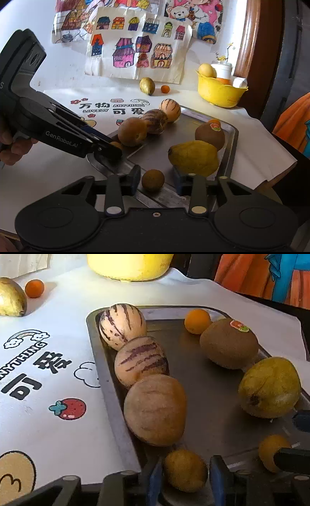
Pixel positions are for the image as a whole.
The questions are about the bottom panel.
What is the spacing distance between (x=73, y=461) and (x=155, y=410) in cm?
6.8

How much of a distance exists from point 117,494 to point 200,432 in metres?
0.134

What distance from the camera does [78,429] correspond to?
0.643 ft

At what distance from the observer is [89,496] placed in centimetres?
9.7

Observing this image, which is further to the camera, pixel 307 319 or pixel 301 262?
pixel 307 319

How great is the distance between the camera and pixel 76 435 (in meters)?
0.191

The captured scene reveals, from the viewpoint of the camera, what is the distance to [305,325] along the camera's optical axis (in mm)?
981

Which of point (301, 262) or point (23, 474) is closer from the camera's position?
point (23, 474)

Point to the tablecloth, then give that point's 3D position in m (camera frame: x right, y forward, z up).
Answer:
(6, 378), at (-0.145, 0.228, 0.003)

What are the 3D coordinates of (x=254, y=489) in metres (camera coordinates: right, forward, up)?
(0.035, 0.085, -0.039)

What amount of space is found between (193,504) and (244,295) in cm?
86.7

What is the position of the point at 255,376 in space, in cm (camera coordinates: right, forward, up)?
(8.4, 21.1, 0.3)

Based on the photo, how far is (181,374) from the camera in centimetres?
27.0

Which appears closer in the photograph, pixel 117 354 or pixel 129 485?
pixel 129 485

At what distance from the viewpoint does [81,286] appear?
1.441 ft

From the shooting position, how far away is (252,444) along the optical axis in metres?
0.205

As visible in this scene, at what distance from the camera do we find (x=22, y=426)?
7.40 inches

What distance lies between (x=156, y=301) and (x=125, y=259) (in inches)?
3.94
